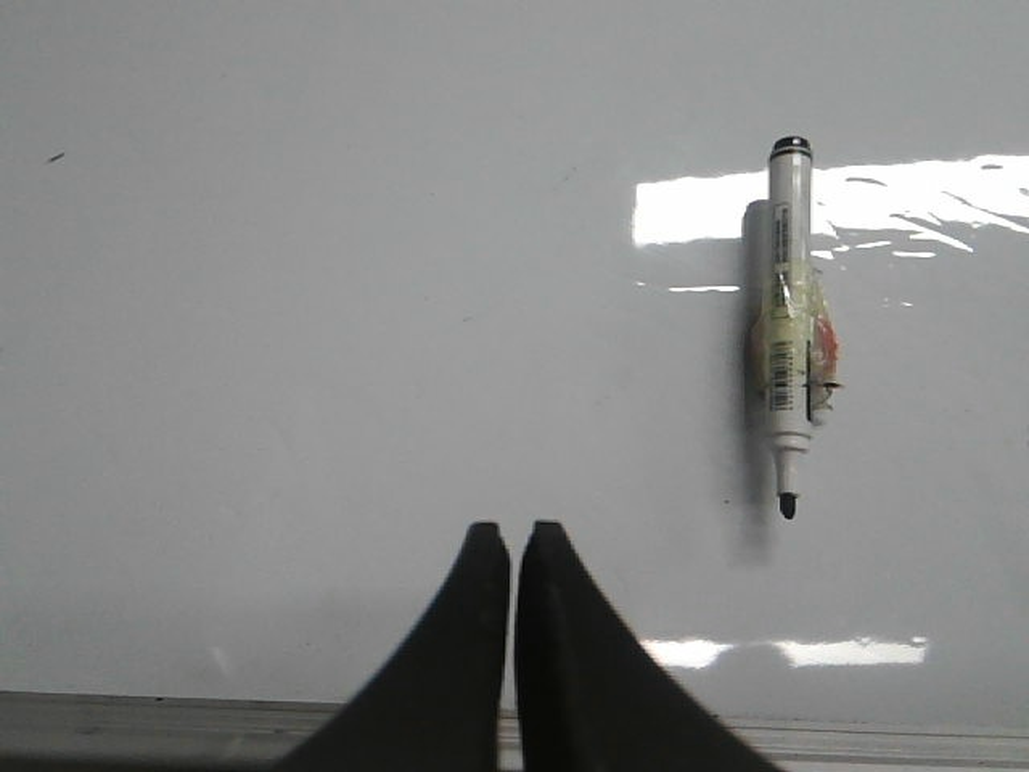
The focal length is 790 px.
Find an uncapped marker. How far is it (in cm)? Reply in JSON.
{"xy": [785, 346], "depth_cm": 25.6}
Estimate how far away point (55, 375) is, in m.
0.29
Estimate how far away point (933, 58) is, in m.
0.32
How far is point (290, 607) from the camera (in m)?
0.26
